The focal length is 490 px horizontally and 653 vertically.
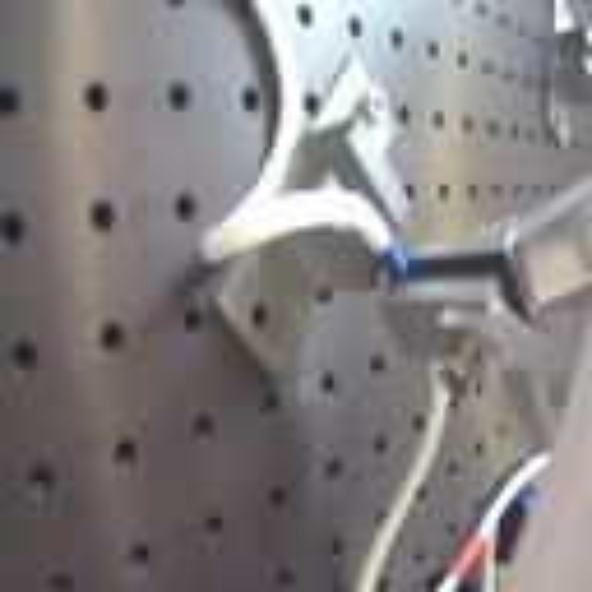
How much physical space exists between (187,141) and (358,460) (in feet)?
0.351

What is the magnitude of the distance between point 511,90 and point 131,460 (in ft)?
0.788

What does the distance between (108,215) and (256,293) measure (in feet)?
0.156

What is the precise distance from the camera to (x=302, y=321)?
0.519 ft

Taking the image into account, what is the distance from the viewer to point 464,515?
0.750 ft

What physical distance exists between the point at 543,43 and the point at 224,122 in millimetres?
247

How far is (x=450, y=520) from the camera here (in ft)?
0.726

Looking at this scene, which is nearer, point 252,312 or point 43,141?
point 43,141

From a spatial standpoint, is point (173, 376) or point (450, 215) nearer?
point (173, 376)

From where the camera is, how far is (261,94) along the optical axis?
15.0cm

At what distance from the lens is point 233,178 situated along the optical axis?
0.145m

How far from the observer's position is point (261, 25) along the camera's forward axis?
0.489ft

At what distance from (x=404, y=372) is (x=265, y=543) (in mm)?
78

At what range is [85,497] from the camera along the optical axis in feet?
0.390

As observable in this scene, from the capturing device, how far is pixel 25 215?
10.8 cm

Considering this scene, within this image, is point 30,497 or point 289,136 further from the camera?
point 289,136

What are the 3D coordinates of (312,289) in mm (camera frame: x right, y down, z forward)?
(4, -3, 160)

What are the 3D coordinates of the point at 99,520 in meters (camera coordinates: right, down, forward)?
(-0.055, 0.046, 0.121)

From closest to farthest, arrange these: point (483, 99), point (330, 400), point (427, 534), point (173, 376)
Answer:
point (173, 376)
point (330, 400)
point (427, 534)
point (483, 99)

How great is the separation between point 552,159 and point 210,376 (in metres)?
0.254

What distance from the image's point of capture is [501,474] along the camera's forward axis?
0.251 meters

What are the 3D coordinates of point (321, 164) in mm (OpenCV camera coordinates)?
(7, -33, 156)

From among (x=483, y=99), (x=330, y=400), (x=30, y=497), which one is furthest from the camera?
(x=483, y=99)
